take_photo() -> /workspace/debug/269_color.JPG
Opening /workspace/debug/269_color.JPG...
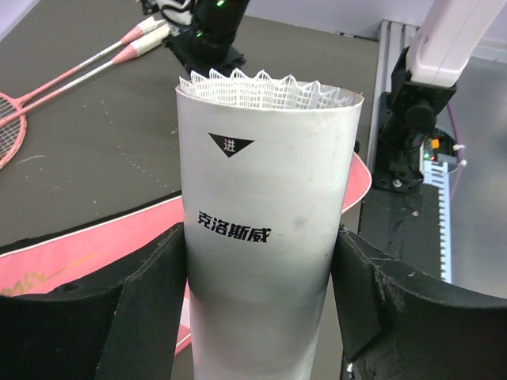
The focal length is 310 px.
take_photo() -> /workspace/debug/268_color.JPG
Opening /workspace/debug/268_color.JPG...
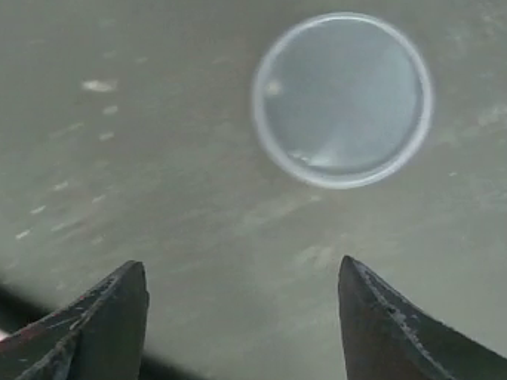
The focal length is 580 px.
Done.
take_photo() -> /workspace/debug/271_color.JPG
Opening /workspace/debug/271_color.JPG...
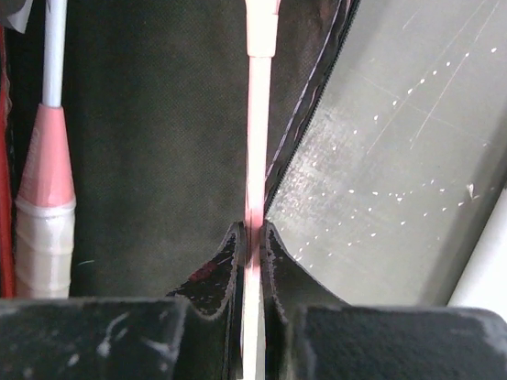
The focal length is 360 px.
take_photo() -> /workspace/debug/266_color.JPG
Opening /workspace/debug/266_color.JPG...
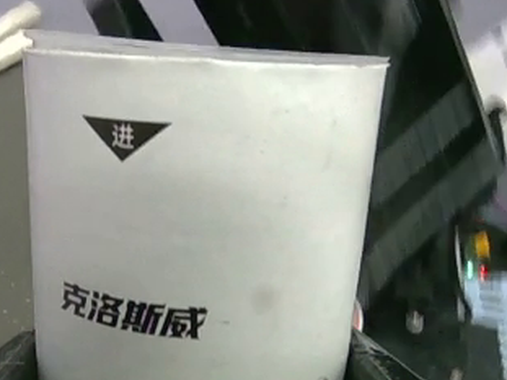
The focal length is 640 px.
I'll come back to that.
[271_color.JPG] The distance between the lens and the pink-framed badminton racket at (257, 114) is 0.121 meters.
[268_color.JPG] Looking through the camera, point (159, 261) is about 0.262 meters away.
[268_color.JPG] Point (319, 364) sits 0.265 meters from the camera.
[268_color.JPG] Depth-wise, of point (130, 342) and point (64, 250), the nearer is point (130, 342).
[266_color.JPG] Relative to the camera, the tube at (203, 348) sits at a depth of 0.099 meters.
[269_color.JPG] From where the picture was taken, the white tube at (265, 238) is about 0.099 meters away.
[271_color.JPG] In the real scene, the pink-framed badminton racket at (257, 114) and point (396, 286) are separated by 0.193 meters, point to point.
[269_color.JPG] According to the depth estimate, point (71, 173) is 0.460 meters from the camera.
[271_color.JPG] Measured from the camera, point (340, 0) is 0.185 meters away.
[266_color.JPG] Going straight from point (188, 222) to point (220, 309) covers 0.015 meters.
